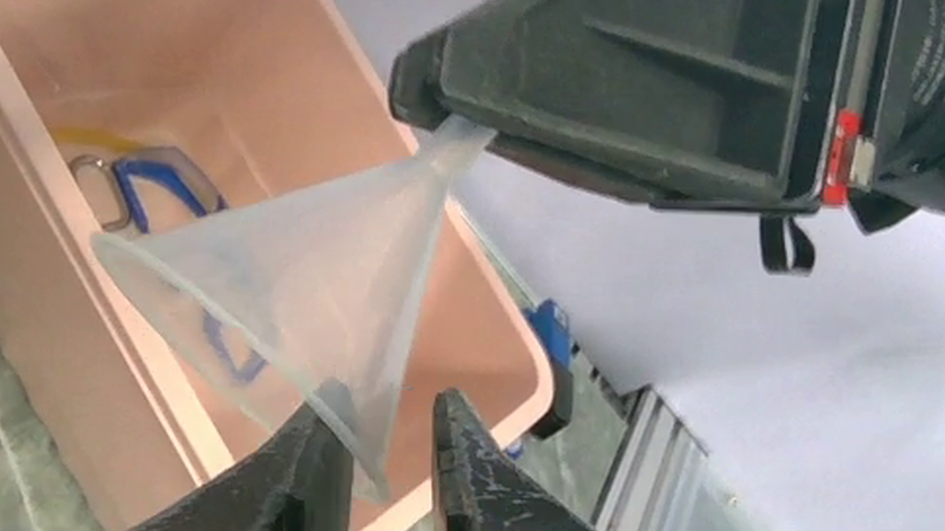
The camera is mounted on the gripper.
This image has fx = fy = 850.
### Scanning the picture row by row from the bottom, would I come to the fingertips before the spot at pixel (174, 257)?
Yes.

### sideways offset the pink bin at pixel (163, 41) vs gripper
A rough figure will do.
Something like 14 cm left.

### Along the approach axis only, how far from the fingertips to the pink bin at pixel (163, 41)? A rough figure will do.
32 cm.

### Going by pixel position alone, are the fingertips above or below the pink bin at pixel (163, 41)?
The fingertips appear below the pink bin at pixel (163, 41) in the frame.

